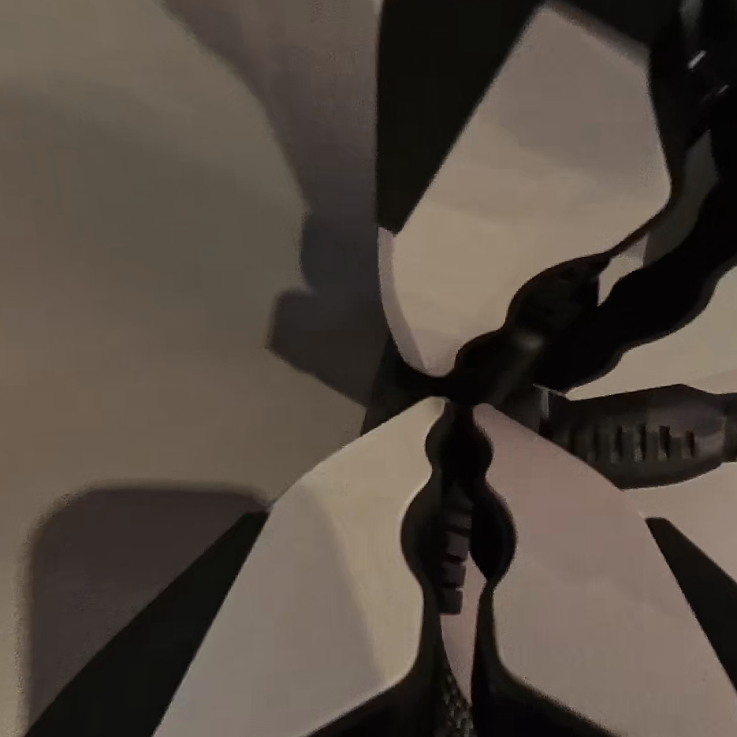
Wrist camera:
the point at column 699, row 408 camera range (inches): 5.7
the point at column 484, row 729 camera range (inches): 2.8
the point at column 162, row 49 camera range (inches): 8.1
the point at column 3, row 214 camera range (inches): 6.5
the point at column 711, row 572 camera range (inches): 3.1
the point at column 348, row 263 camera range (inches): 7.4
